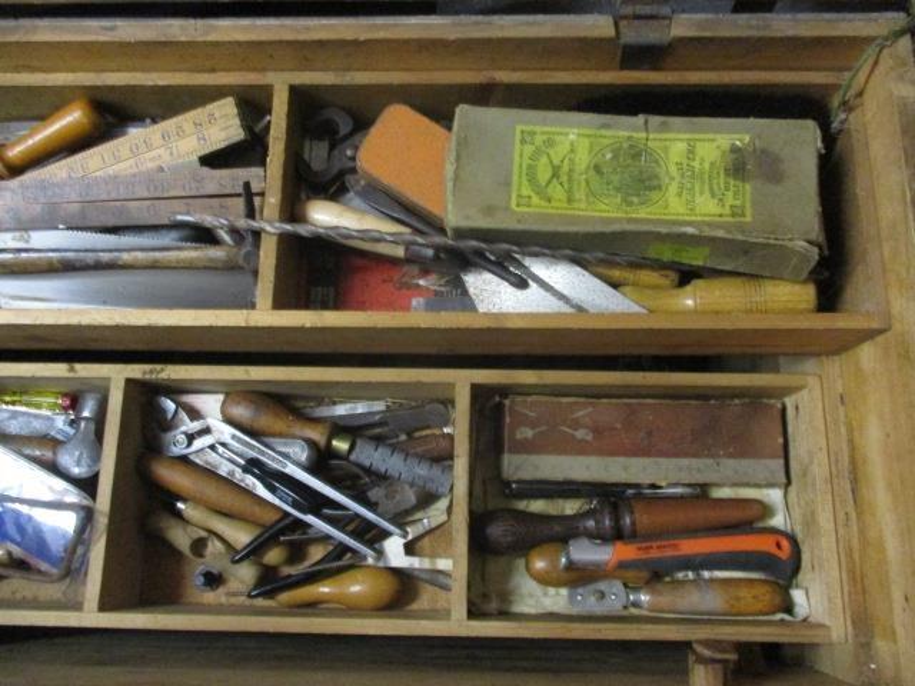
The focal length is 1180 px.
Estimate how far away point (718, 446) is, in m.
0.95
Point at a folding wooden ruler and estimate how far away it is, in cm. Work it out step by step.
Pixel: (157, 143)
Edges: (23, 177), (243, 120)
Size in pixels = √((243 − 23)² + (177 − 120)²) = 227 px
Real size ≈ 18.4 cm
Depth = focal length × real size / size in pixels = 1180 × 18.4 / 227 = 95.6 cm
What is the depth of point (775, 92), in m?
0.92
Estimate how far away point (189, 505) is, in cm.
96.6
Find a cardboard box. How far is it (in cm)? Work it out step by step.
Pixel: (641, 186)
Edges: (446, 169), (818, 203)
Size in pixels = √((818 − 446)² + (203 − 169)²) = 374 px
Real size ≈ 27.3 cm
Depth = focal length × real size / size in pixels = 1180 × 27.3 / 374 = 86.1 cm
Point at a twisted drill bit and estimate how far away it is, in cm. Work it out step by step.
Pixel: (399, 240)
Edges: (172, 219), (656, 262)
Size in pixels = √((656 − 172)² + (262 − 219)²) = 486 px
Real size ≈ 37.3 cm
Depth = focal length × real size / size in pixels = 1180 × 37.3 / 486 = 90.6 cm
